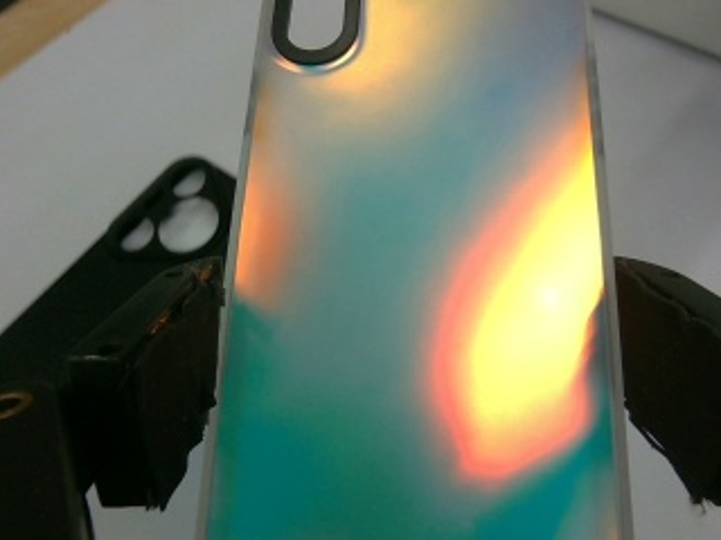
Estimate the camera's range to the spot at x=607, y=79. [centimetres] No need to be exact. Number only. 25
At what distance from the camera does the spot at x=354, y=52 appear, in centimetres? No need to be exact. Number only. 10
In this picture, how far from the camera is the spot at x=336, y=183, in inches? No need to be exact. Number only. 4
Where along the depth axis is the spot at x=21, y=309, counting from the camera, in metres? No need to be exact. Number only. 0.23
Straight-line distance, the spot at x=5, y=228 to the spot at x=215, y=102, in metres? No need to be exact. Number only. 0.13
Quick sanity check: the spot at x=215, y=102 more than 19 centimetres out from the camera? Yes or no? Yes.
